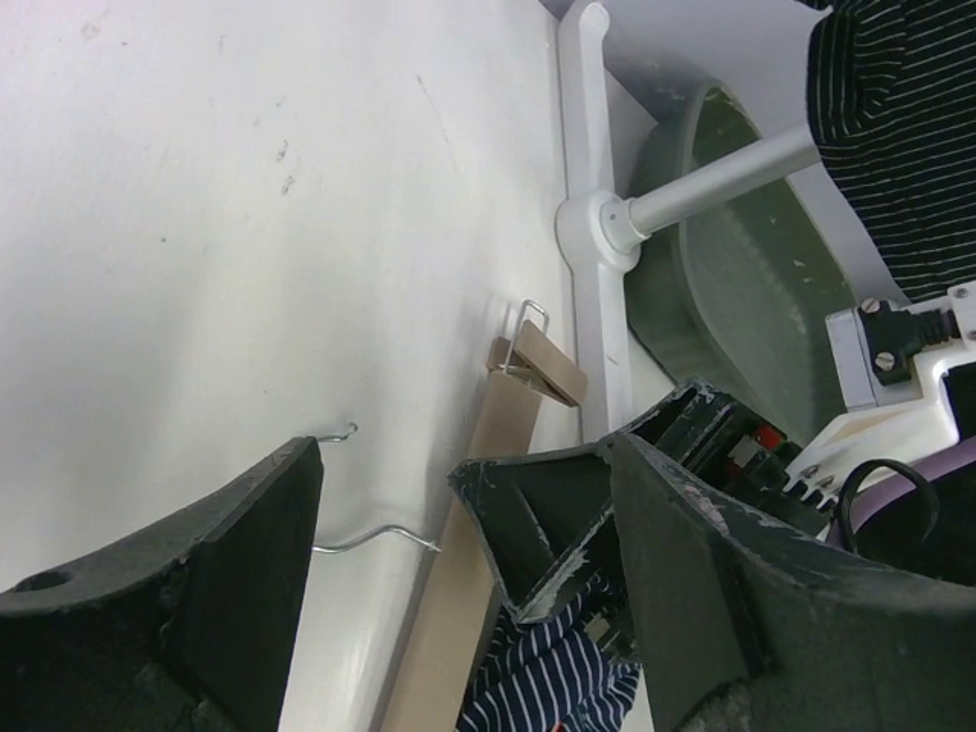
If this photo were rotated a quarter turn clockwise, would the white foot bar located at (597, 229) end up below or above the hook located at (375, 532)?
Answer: Below.
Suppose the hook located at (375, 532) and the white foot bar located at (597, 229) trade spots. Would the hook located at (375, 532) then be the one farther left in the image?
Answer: No.
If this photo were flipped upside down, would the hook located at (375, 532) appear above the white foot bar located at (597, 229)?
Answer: Yes.
